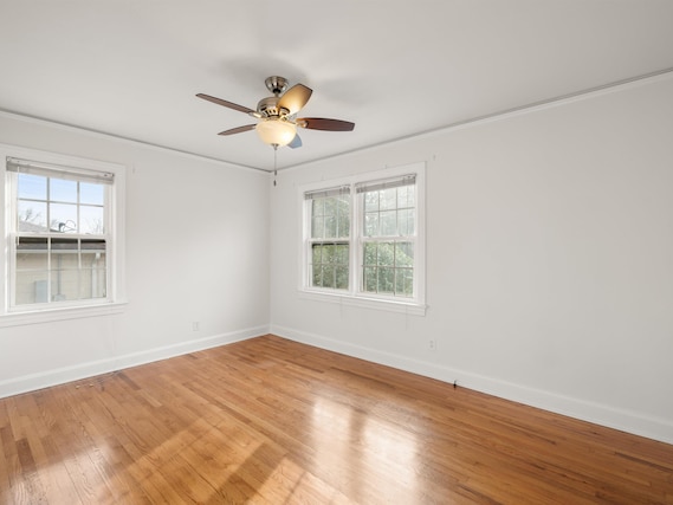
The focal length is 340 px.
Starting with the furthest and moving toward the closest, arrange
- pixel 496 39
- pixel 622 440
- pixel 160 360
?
pixel 160 360, pixel 622 440, pixel 496 39

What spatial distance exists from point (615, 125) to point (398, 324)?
8.56 feet

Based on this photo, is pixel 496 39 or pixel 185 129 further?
pixel 185 129

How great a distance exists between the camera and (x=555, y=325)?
297 cm

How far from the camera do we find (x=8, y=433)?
2.36 metres

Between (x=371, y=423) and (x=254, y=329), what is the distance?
290cm

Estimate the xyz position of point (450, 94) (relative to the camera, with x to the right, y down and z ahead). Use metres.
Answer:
(0.92, -1.29, 2.80)

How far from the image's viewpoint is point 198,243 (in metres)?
4.44

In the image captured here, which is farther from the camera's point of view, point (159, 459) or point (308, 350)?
point (308, 350)

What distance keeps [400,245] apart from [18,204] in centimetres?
391

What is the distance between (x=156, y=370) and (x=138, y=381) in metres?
0.30

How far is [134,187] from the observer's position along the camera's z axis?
12.5 ft

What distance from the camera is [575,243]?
9.45 ft

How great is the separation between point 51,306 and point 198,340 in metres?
1.66

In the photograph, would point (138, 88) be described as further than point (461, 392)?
No

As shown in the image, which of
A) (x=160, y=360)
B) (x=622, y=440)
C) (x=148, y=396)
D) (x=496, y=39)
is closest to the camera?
(x=496, y=39)

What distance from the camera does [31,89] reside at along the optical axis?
255cm

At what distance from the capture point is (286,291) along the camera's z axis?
16.8ft

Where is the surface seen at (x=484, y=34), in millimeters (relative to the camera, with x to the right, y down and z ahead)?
(869, -1287, 2042)

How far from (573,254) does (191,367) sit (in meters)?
3.95

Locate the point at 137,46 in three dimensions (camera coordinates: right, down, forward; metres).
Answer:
(-1.25, -1.29, 2.06)

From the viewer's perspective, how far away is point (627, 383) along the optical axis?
268cm

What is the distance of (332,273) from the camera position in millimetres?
4698
